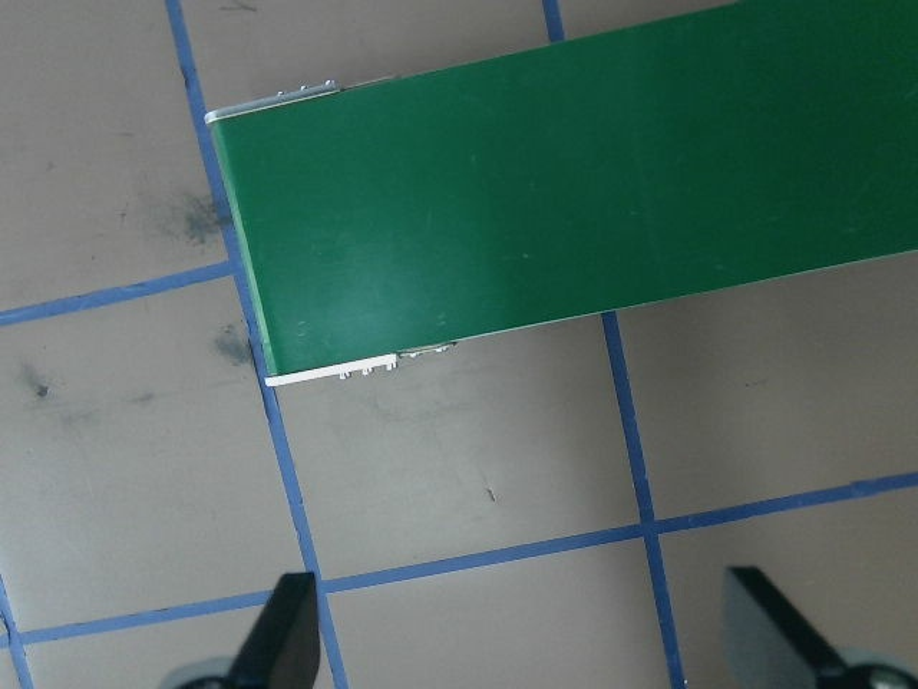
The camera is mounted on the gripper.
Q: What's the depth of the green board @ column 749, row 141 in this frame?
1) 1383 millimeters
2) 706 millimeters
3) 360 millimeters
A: 3)
